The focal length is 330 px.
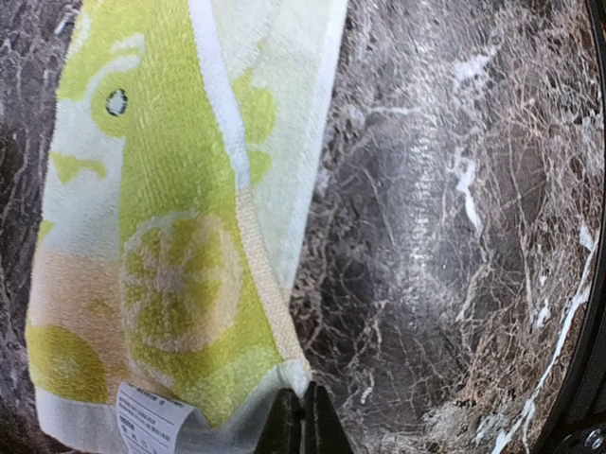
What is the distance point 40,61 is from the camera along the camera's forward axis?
10.2cm

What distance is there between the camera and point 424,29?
0.326 ft

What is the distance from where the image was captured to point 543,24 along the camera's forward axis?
0.096 meters

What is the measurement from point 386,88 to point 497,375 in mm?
128

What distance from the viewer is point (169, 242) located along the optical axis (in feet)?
0.309

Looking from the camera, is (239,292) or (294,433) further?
(239,292)

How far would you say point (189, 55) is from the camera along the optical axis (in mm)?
89

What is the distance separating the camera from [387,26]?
10.0 cm

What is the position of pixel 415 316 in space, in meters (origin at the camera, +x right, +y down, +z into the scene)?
(0.044, 0.033, 0.111)

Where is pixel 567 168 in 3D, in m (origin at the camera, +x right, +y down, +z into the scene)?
(0.117, -0.025, 0.104)

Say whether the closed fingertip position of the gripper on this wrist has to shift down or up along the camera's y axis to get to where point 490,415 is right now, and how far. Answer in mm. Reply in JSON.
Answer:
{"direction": "down", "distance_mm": 35}

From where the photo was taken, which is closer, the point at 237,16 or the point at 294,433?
the point at 294,433

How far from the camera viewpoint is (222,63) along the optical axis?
0.091 meters

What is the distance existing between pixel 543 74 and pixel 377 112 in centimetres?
8.3

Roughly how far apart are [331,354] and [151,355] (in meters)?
0.064

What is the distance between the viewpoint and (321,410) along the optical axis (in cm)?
7.4

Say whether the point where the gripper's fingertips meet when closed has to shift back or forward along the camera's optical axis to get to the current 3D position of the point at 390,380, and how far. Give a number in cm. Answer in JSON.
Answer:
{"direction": "forward", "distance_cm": 2.2}

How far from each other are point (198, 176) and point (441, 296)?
0.094m

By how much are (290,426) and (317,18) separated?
0.408ft

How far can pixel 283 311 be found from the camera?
0.317ft

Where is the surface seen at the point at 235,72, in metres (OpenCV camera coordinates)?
(-0.019, -0.051, 0.096)

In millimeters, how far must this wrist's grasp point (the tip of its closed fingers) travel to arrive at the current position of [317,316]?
30

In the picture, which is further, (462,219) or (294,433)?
(462,219)

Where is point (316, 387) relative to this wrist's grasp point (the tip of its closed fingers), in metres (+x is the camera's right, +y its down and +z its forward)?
(0.004, -0.007, -0.005)
